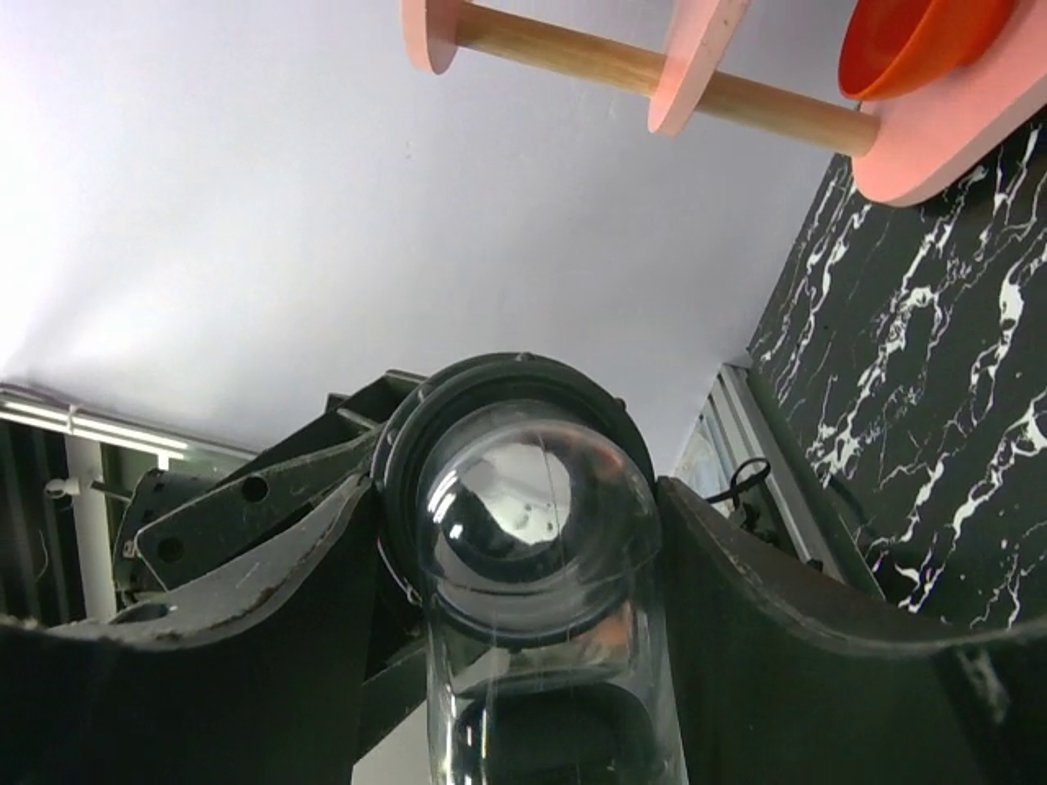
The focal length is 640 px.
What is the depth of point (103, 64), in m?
0.642
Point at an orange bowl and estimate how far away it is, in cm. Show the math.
Pixel: (933, 41)
Opposite edges: (843, 49), (985, 49)
Span in the image = 985 - 843 = 142 px
Physical span ≈ 8.2 cm
Distance = focal length · physical span / span in the image = 640 · 8.2 / 142 = 37.0 cm
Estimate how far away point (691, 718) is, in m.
0.101
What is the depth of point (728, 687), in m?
0.081
